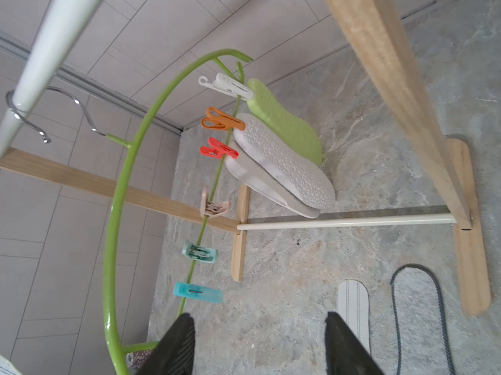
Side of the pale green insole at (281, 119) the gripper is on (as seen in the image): left
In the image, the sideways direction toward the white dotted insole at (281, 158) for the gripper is right.
